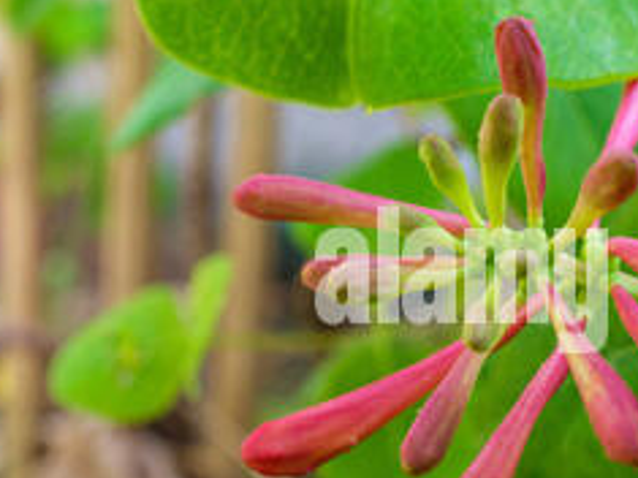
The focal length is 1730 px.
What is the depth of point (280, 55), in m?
0.263
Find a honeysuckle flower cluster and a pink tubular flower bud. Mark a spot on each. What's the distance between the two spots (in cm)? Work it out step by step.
Honeysuckle flower cluster: pixel (506, 313), depth ≈ 22.4 cm
Pink tubular flower bud: pixel (324, 205), depth ≈ 22.6 cm
Difference in the image plane ≈ 2.8 cm
Depth difference = 22.6 - 22.4 = 0.2 cm
Straight-line distance = √(difference in the image plane² + depth difference²) = √(2.8² + 0.2²) = 2.8 cm
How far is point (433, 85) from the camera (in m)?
0.251
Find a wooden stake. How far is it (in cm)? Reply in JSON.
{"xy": [232, 400], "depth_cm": 55.3}
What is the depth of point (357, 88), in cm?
26.4
